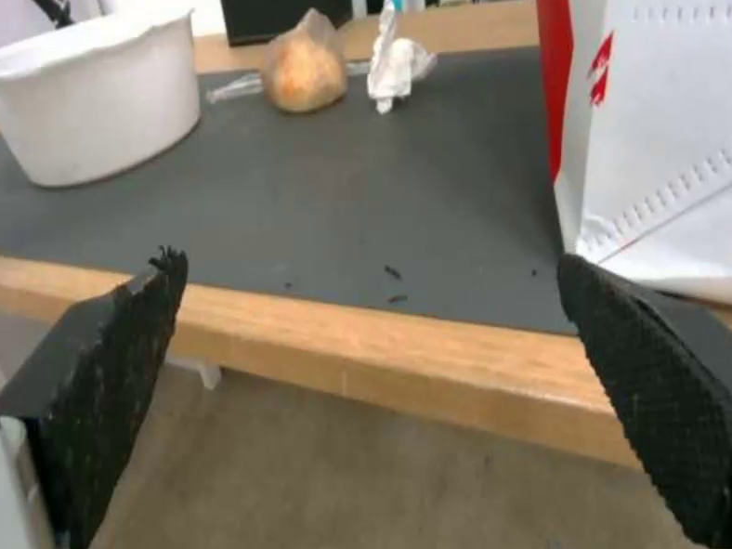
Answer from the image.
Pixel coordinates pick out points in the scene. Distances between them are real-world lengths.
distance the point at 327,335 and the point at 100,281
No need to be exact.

7 in.

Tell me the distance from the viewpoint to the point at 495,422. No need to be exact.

8 in.

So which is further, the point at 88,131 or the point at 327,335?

The point at 88,131.

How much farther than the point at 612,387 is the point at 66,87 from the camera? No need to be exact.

11 in.

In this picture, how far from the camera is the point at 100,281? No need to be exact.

12 in.

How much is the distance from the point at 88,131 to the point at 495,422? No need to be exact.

16 in.

